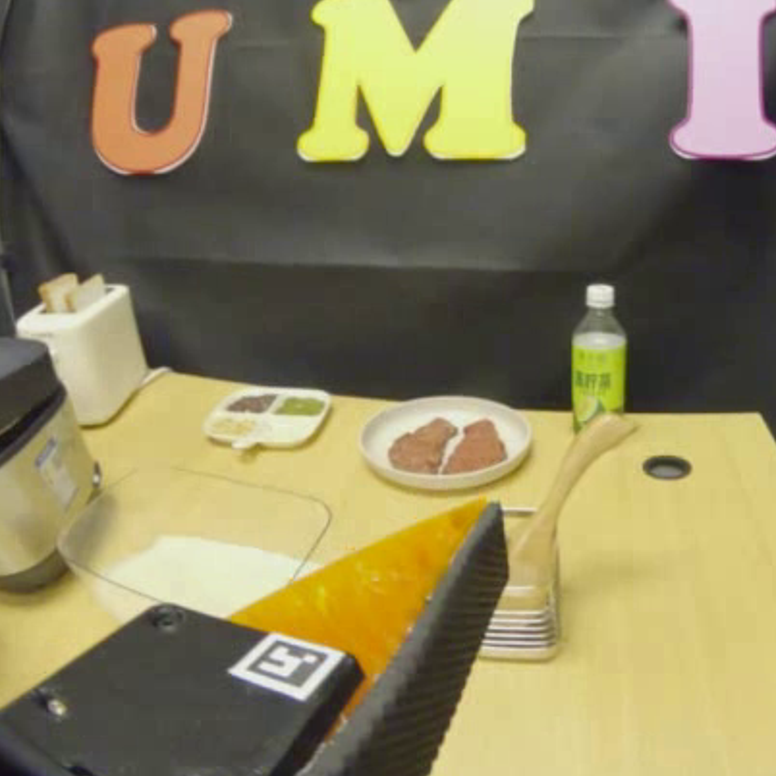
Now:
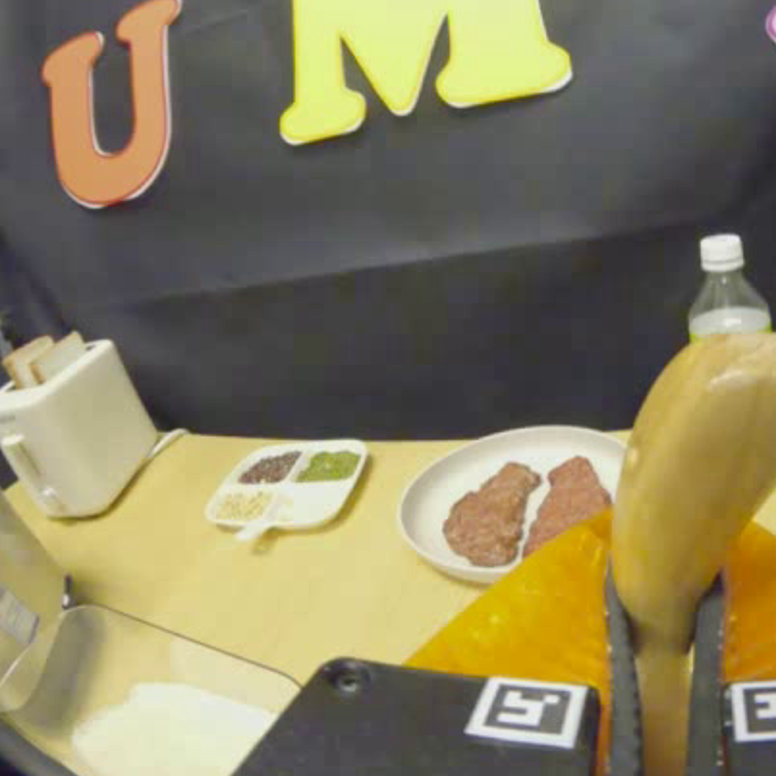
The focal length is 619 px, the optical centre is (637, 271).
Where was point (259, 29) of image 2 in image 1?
[293, 62]
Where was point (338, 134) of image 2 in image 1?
[343, 159]
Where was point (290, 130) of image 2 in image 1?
[305, 149]
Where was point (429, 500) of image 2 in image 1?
[378, 435]
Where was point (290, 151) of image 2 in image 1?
[302, 165]
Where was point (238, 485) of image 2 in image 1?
[227, 412]
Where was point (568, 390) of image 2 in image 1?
[485, 374]
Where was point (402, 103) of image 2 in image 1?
[396, 146]
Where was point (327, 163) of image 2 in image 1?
[328, 178]
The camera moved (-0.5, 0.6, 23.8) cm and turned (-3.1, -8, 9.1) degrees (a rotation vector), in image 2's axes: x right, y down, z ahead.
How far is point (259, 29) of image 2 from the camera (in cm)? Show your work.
In image 1: (293, 62)
Lens distortion: too large to triangulate
Estimated depth ≈ 57.1 cm
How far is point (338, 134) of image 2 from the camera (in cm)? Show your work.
In image 1: (343, 159)
Lens distortion: too large to triangulate
Estimated depth ≈ 60.4 cm
